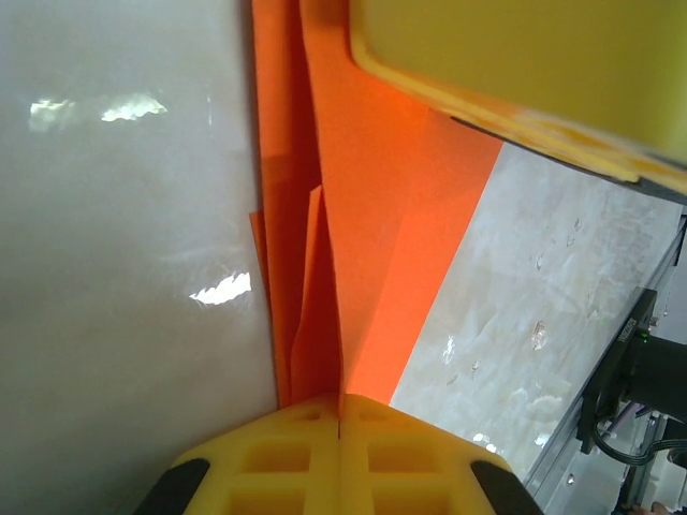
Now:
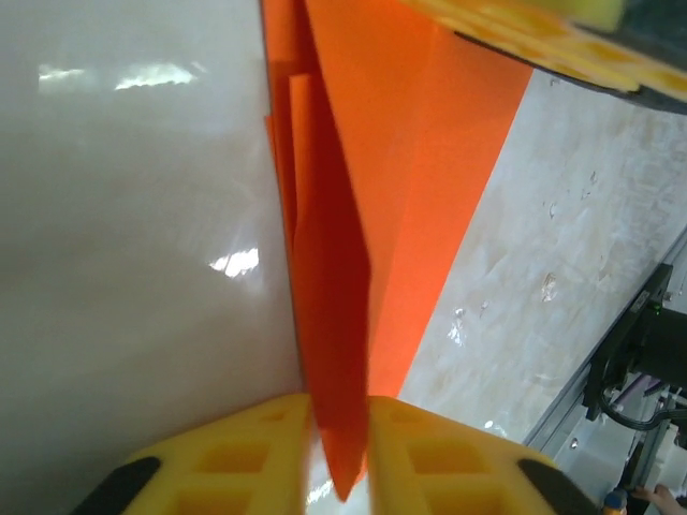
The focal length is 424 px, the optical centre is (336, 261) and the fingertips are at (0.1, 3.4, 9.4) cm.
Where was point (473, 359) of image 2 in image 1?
[468, 419]
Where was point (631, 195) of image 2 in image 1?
[614, 231]
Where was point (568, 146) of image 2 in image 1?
[552, 200]
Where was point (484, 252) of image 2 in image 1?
[474, 317]
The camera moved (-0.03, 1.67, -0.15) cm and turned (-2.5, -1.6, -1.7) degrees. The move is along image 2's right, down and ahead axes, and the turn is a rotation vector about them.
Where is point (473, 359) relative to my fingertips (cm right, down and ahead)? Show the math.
Match in image 1: (468, 419)
Lens distortion: small
With the camera's turn undone = (468, 419) rotated by (2.5, 1.6, 1.7) degrees = (474, 404)
Parallax in y = 404 - 359 = 45 px
Pixels from centre = 404 - 261 = 143 px
Depth = (focal length * move down - pixels from centre * move ahead) / parallax = (424 * 1.67 - 143 * (-0.15)) / 45 = (708.08 - (-21.45)) / 45 = 729.53 / 45 = 16.2 cm
Right of the camera = (x - centre x) * depth / focal length = (473 - 336) * 16.2 / 424 = 5.2 cm
Down from the camera = (y - centre y) * depth / focal length = (359 - 261) * 16.2 / 424 = 3.7 cm
Offset = (right, down, depth) - fingertips = (5.2, 3.7, 16.2) - (0.1, 3.4, 9.4) = (5.1, 0.3, 6.8) cm
Between the fingers? no
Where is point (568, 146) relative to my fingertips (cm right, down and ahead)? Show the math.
Match in image 1: (552, 200)
Lens distortion: small
With the camera's turn undone = (552, 200) rotated by (2.5, 1.6, 1.7) degrees = (571, 187)
Parallax in y = 187 - 146 = 41 px
Pixels from centre = 187 - 261 = -74 px
Depth = (focal length * move down - pixels from centre * move ahead) / parallax = (424 * 1.67 - (-74) * (-0.15)) / 41 = (708.08 - 11.1) / 41 = 696.98 / 41 = 17.0 cm
Right of the camera = (x - centre x) * depth / focal length = (568 - 336) * 17.0 / 424 = 9.3 cm
Down from the camera = (y - centre y) * depth / focal length = (146 - 261) * 17.0 / 424 = -4.6 cm
Offset = (right, down, depth) - fingertips = (9.3, -4.6, 17.0) - (0.1, 3.4, 9.4) = (9.2, -8.0, 7.6) cm
Between the fingers? no
